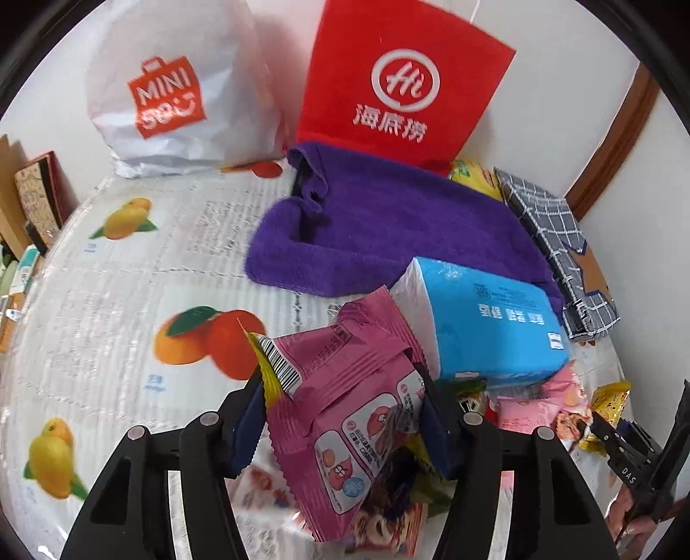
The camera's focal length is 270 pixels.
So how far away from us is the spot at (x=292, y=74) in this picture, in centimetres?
approximately 28.3 centimetres

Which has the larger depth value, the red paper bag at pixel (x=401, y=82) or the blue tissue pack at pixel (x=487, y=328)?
the red paper bag

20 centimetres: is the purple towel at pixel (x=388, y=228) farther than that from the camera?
yes

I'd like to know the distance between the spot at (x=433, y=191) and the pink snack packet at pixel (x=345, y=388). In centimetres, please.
approximately 34.2 centimetres

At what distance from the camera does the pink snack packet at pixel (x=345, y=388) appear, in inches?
approximately 3.5 inches

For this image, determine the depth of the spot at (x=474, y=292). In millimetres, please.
approximately 163 millimetres

